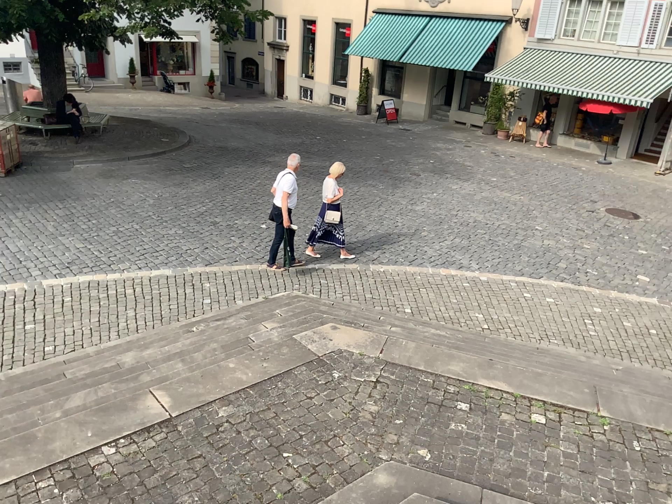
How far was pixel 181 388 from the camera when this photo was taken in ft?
12.5

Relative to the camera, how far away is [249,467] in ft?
10.2

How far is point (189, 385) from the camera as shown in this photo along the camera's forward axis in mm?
3859

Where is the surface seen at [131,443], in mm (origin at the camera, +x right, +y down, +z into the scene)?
(-1176, 1130, 3291)

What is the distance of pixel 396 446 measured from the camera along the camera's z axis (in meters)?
3.36

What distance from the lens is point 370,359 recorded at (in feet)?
13.9

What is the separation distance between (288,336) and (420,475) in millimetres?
1861

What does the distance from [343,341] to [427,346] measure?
676mm

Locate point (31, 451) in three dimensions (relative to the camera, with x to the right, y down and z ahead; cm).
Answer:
(-168, 112, 314)

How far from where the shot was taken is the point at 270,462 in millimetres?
3170

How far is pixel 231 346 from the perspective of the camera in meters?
4.50

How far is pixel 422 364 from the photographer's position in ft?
13.9

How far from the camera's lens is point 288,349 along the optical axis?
4367mm

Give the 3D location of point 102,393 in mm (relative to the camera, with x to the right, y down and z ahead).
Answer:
(-1587, 984, 3877)
